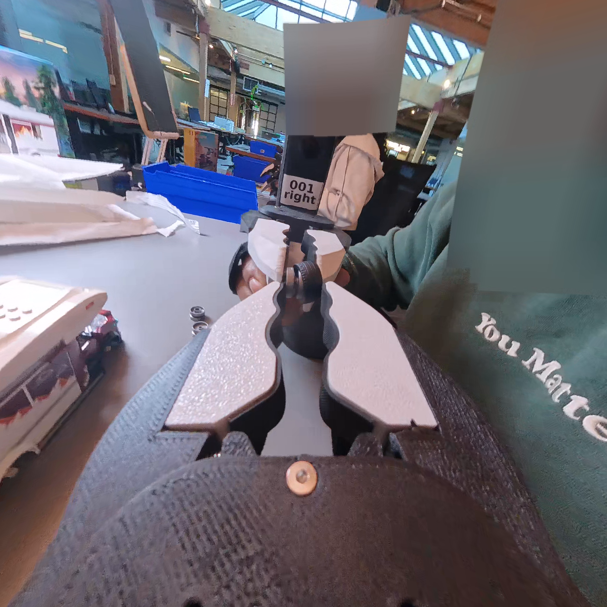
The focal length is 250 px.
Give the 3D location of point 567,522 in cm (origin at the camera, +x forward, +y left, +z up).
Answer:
(13.4, -14.0, -11.6)

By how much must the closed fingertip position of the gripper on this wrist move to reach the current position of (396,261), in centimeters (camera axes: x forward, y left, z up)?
(25.9, -14.8, 5.8)

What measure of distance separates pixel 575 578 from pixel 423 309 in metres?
0.201

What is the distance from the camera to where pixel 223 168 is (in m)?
1.310

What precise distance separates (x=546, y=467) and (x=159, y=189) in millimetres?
827

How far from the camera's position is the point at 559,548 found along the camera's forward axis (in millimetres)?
135

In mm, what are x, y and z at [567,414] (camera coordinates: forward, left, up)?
(149, -155, -65)

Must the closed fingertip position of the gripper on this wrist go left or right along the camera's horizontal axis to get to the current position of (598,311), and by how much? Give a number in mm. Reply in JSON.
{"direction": "right", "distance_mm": 178}

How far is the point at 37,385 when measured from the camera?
15.6 cm

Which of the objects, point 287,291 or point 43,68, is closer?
point 287,291

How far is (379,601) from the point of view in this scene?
3.7cm

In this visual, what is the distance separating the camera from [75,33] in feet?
12.289

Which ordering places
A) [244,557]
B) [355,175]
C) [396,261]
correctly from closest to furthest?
[244,557] → [396,261] → [355,175]

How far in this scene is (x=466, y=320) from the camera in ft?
0.762

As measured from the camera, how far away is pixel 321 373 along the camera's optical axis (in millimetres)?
285

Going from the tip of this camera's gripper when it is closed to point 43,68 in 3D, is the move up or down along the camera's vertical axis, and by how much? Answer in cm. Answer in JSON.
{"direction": "up", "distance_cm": 39.7}

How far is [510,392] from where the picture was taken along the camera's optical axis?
7.20 inches

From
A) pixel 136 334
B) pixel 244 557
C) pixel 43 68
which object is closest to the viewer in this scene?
pixel 244 557

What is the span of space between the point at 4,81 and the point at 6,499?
0.620 m

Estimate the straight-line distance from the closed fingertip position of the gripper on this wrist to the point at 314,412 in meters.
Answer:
0.149

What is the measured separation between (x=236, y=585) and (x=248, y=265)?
180 millimetres

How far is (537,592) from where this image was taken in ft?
0.124

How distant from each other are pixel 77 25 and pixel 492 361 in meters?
6.461

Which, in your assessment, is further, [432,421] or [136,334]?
[136,334]

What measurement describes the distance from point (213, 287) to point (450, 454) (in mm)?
369

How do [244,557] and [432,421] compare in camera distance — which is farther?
[432,421]

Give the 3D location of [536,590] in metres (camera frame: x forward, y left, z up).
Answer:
(0.038, -0.035, -0.043)
